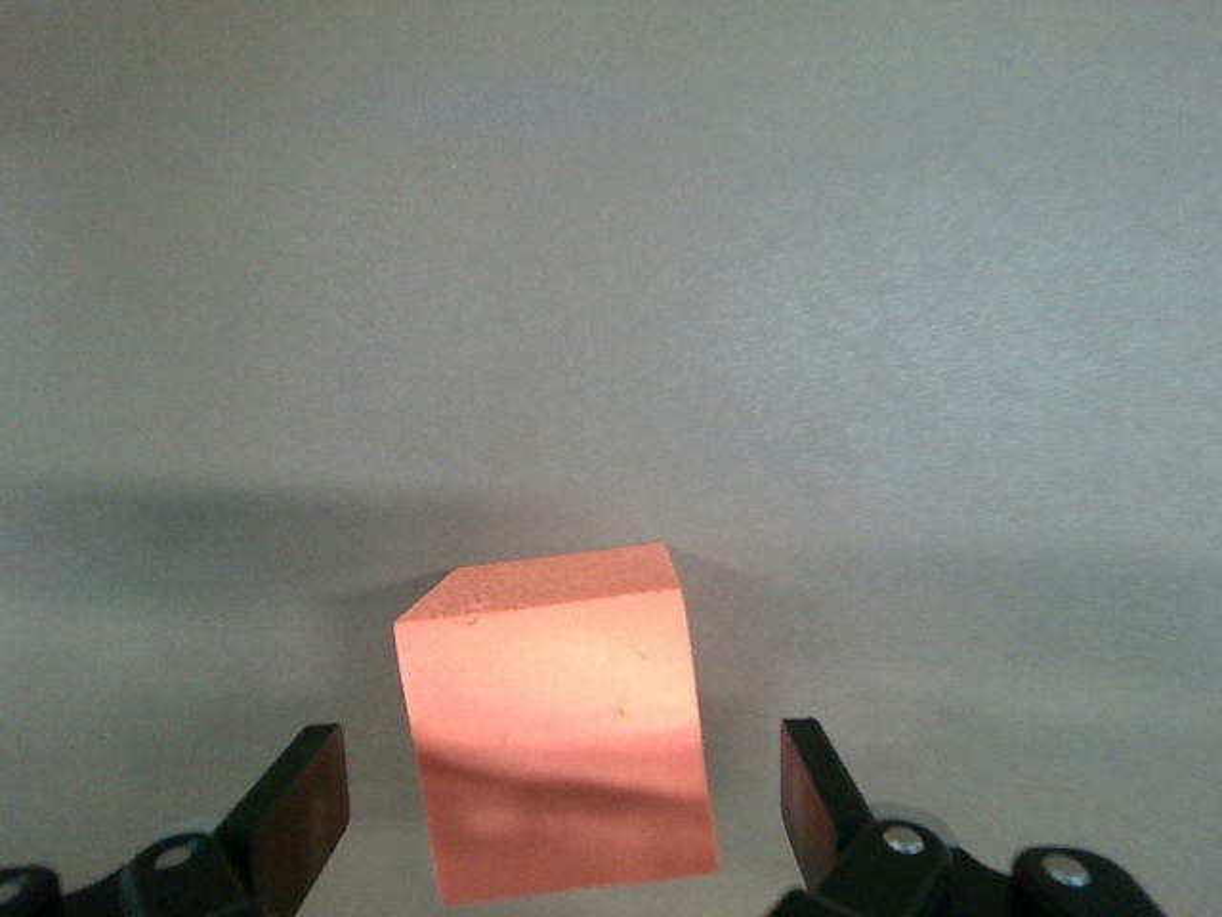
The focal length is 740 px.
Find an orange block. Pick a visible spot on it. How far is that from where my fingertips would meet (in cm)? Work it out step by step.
Where the fingertips would meet: pixel (566, 730), depth ≈ 16.4 cm
Orange block: pixel (548, 682), depth ≈ 14.9 cm
Ahead = object depth - fingertip depth = 14.9 - 16.4 = -1.5 cm
Right of the fingertips ≈ -0.3 cm
Down from the fingertips ≈ -1.5 cm
Total distance = sqrt(ahead^2 + right^2 + down^2) = sqrt((-1.5)^2 + (-0.3)^2 + (-1.5)^2) = 2.1 cm
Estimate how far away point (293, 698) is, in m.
0.21
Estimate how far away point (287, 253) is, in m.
0.21
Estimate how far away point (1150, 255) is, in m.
0.21
